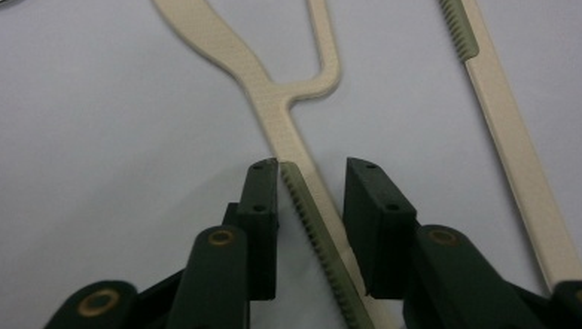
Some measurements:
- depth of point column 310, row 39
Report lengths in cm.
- Estimated at 13.2cm.
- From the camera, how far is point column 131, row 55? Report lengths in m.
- Its depth is about 0.124m.
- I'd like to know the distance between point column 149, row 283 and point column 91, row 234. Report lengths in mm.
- Looks like 32mm.
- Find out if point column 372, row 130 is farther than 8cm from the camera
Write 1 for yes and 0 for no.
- 1
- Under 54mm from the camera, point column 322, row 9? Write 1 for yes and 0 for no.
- 0
